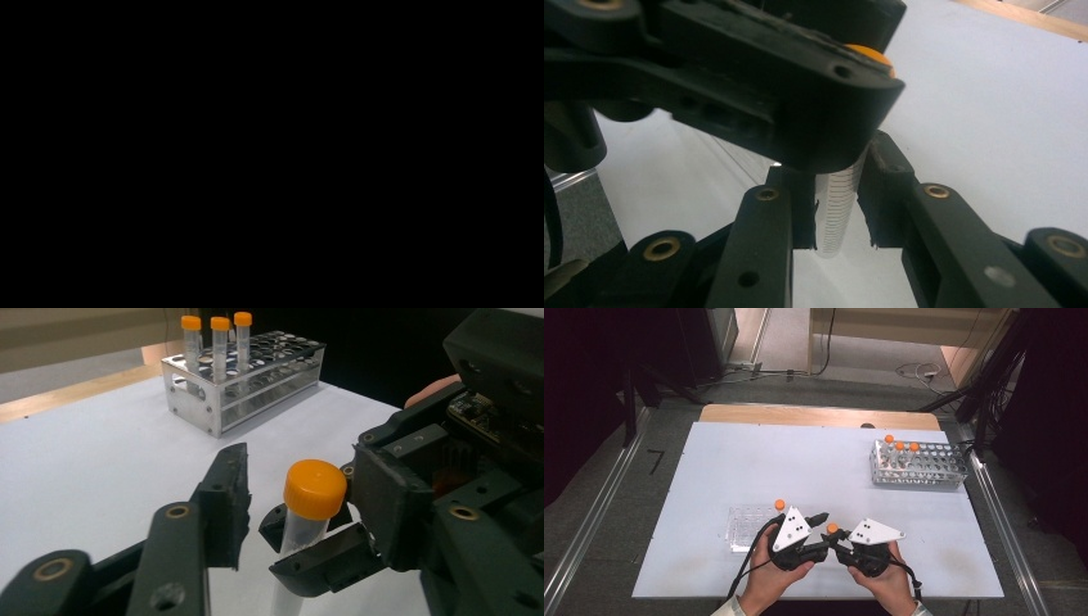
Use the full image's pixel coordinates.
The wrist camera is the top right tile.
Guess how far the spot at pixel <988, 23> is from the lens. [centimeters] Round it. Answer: Estimated at 37 cm.
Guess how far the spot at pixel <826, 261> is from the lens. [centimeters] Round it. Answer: Estimated at 18 cm.
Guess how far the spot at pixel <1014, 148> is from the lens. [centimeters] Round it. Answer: Estimated at 23 cm.
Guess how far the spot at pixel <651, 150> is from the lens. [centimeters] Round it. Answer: Estimated at 25 cm.
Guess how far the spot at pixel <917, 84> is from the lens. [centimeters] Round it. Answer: Estimated at 29 cm.
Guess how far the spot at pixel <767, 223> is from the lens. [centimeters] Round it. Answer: Estimated at 6 cm.
